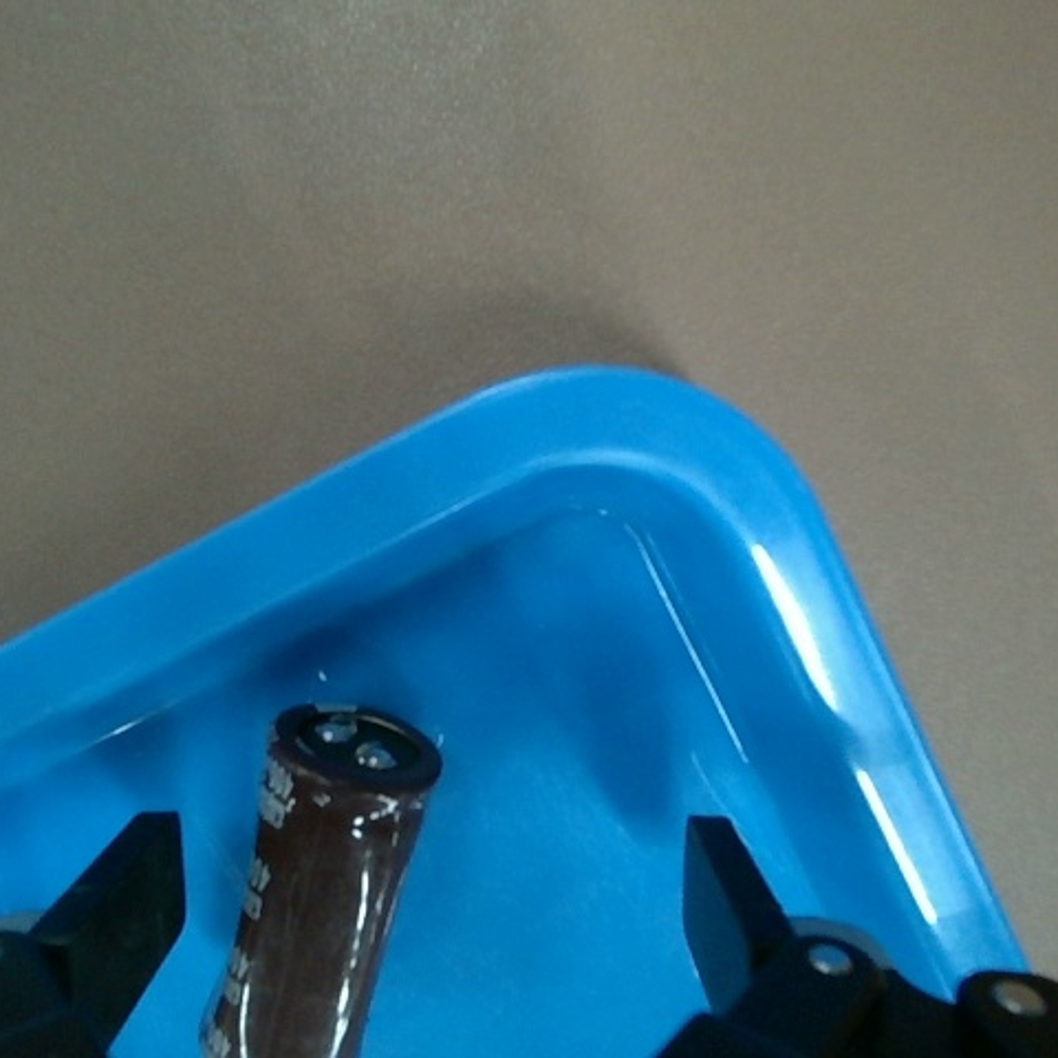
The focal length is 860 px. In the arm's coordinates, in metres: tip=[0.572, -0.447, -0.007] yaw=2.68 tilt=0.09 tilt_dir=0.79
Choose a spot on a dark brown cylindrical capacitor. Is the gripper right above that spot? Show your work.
Dark brown cylindrical capacitor: at (351, 772)
Spot straight below the gripper: (434, 861)
Gap right in the picture ≈ -0.009 m
Gap up in the picture ≈ 0.032 m
Picture right, in the arm's axes = (cos(yaw), sin(yaw)) = (cos(2.68), sin(2.68)) = (-0.895, 0.445)
Picture up, in the arm's axes = (-sin(yaw), cos(yaw)) = (-0.445, -0.895)
Move = gap right * picture right + gap up * picture up = -0.009 * (-0.895, 0.445) + 0.032 * (-0.445, -0.895) = (-0.006, -0.033) m
Target = tip + move = (0.572, -0.447) + (-0.006, -0.033) = (0.566, -0.480) m
Length of the move = sqrt((-0.006)^2 + (-0.033)^2) = 0.034 m
Lined up (within 0.02 m)? 0.034 >= 0.02, so no
